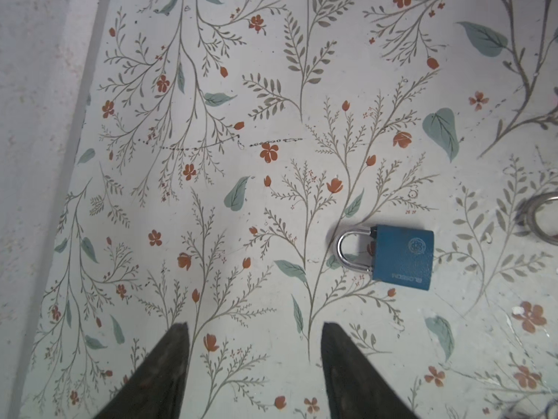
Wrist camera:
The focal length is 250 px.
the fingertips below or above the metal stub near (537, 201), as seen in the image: below
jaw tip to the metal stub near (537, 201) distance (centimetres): 19
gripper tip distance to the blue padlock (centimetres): 13
